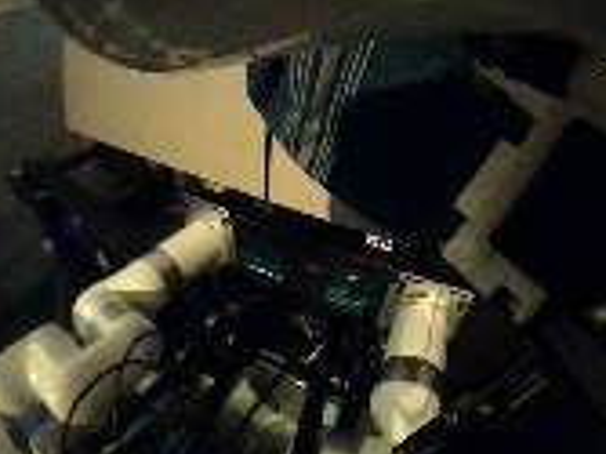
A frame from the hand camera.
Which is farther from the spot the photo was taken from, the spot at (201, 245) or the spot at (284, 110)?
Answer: spot at (201, 245)
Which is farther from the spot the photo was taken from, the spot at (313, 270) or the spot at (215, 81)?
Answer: spot at (313, 270)
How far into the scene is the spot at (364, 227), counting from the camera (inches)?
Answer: 14.7
